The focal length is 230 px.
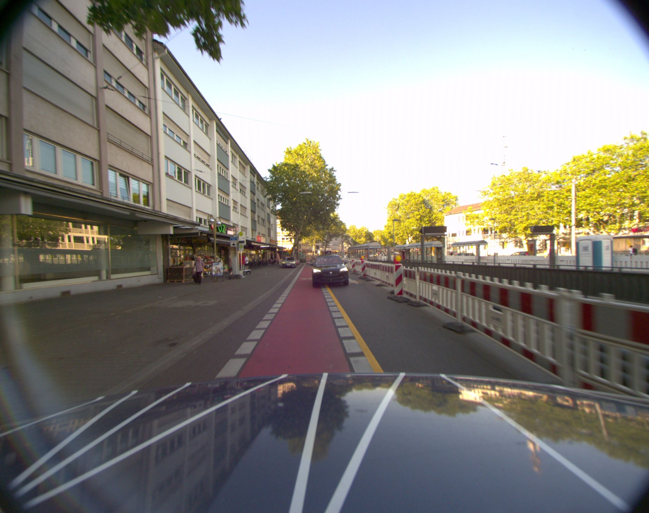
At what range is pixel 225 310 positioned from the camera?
7470 millimetres

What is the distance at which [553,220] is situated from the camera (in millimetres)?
38054

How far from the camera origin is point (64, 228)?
36.4 ft

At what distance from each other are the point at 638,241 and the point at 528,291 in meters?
32.4

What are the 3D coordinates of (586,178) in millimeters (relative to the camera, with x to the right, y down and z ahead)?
(38359, -11807, 33567)

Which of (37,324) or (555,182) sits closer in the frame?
(37,324)

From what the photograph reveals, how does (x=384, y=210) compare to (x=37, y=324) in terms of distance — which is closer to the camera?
(x=37, y=324)

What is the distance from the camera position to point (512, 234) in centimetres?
4304

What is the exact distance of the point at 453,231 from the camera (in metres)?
61.8

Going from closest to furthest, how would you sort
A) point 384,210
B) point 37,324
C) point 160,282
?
point 37,324
point 160,282
point 384,210

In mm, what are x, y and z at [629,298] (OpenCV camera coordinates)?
(7587, 986, 5695)

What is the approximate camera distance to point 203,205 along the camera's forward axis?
19823 mm

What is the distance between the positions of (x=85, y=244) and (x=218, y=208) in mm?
9791

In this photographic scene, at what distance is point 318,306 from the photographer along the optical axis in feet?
24.9

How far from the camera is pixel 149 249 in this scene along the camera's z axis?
13732 millimetres

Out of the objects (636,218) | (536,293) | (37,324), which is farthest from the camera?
(636,218)

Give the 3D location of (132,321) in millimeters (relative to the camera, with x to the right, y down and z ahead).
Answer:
(-5345, 1721, 6295)

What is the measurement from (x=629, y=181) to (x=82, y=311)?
181ft

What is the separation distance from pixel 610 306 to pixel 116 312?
46.1 feet

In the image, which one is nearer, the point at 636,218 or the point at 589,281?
the point at 589,281

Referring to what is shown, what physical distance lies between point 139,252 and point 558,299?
20.3 meters

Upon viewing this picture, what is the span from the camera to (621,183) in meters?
30.0

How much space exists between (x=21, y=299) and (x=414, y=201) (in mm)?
74640
